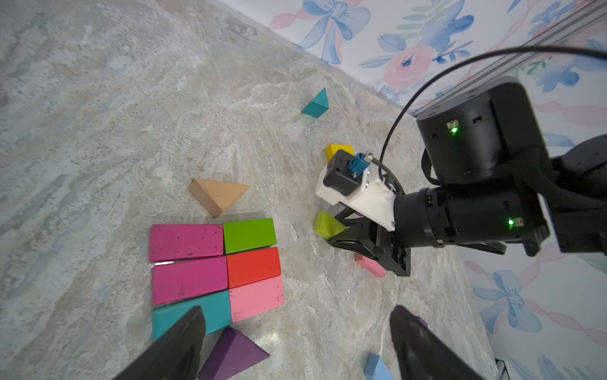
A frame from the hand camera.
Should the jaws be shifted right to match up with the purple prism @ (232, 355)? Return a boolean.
False
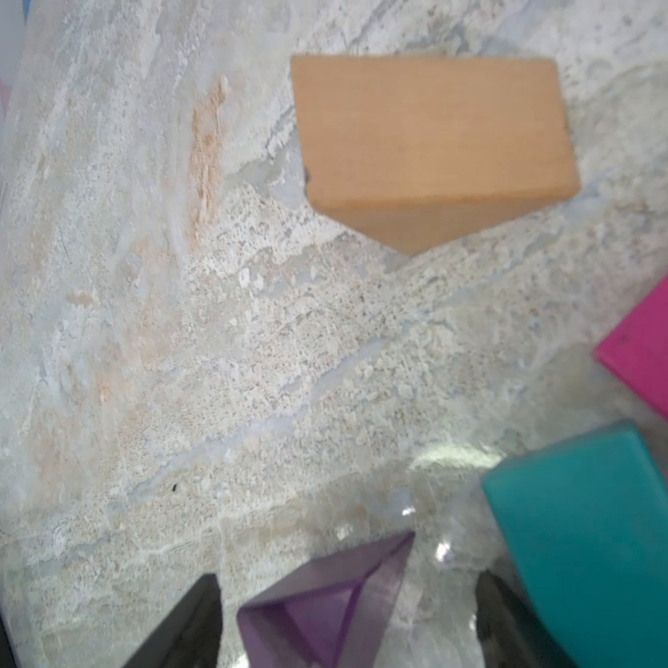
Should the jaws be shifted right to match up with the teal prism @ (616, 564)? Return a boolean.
True
